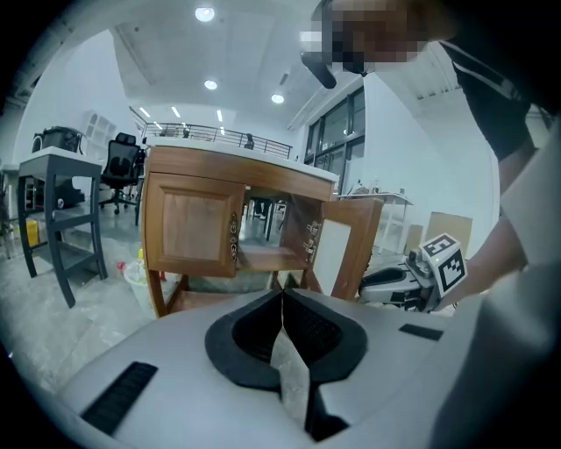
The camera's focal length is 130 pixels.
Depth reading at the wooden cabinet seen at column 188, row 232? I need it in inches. 12.6
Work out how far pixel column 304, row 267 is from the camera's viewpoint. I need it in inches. 19.4
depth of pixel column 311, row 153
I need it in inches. 196.2
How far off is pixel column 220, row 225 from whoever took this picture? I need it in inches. 13.6
